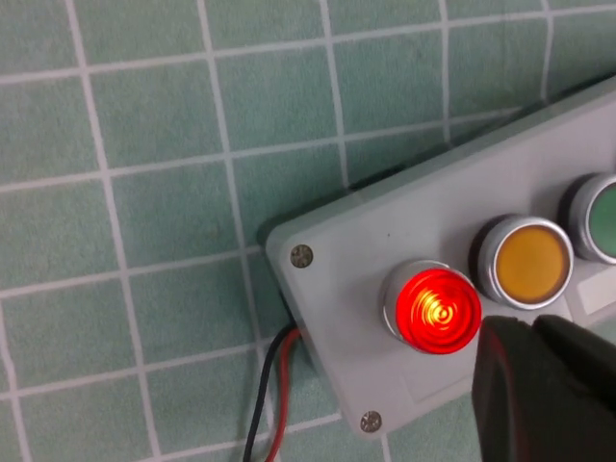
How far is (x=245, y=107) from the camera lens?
23.1 centimetres

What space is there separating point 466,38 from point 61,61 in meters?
0.161

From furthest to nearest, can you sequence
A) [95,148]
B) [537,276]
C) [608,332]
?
[608,332] → [95,148] → [537,276]

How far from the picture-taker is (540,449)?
0.234 feet

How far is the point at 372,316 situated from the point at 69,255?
0.396 ft

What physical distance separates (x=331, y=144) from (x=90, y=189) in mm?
96

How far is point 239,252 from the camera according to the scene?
0.235 m

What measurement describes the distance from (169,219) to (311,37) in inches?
3.62

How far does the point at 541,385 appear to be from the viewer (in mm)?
88

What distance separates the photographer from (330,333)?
176mm

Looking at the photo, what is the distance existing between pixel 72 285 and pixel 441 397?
141 mm

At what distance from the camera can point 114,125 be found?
224 millimetres

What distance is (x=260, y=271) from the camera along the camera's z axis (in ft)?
0.777

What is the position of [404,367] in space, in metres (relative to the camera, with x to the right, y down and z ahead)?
(0.032, 0.040, 0.181)

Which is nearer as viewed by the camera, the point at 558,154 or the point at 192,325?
the point at 558,154

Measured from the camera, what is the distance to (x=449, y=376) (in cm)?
18.5

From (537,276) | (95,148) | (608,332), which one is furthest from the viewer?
(608,332)

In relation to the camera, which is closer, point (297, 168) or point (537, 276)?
point (537, 276)

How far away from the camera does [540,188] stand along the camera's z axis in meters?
0.185

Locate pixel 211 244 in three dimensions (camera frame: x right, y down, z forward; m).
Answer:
(-0.036, 0.003, 0.233)

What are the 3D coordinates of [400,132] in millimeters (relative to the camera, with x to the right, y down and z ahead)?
(41, -44, 243)

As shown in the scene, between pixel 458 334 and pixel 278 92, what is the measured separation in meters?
0.121

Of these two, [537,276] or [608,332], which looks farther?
[608,332]
